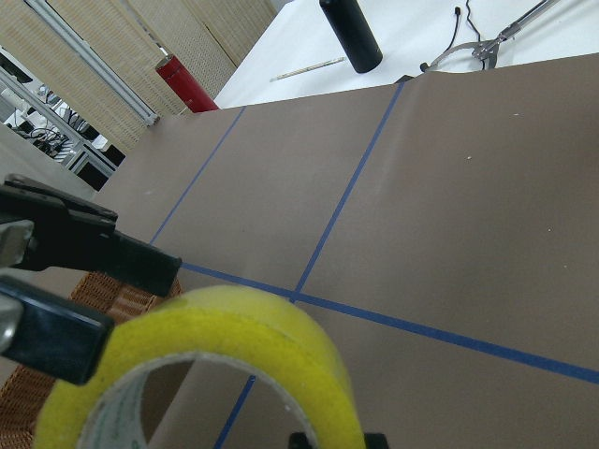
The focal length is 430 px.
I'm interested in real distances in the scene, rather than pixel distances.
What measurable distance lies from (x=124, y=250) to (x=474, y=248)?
0.371 metres

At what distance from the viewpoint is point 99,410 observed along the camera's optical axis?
14.8cm

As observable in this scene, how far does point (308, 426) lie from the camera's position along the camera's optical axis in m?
0.145

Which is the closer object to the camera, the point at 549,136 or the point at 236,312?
the point at 236,312

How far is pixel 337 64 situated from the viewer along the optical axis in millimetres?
1107

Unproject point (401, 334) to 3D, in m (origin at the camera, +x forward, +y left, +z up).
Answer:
(0.447, -0.105, -0.115)

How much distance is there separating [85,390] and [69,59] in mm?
1790

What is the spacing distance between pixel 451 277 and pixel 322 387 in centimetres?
34.6

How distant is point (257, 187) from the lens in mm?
757

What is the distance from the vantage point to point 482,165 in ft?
1.714

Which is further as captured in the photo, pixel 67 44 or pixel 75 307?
pixel 67 44

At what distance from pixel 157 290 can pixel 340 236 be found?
0.387 metres

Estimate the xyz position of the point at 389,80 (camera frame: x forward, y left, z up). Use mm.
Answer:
(935, -195, 308)

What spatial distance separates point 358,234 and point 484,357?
0.222 meters

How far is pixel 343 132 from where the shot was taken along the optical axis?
28.25 inches

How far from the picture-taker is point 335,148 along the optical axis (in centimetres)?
70.3

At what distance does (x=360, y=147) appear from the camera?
2.199ft

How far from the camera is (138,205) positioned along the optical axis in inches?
38.29

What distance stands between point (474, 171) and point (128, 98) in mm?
996

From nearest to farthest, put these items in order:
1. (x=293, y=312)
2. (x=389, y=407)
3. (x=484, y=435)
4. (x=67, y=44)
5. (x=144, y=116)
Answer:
(x=293, y=312) < (x=484, y=435) < (x=389, y=407) < (x=67, y=44) < (x=144, y=116)

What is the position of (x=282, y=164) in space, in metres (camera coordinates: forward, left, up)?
(0.760, 0.031, 0.104)

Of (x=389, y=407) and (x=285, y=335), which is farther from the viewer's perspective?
(x=389, y=407)

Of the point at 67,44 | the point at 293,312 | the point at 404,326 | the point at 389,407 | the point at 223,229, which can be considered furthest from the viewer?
the point at 67,44
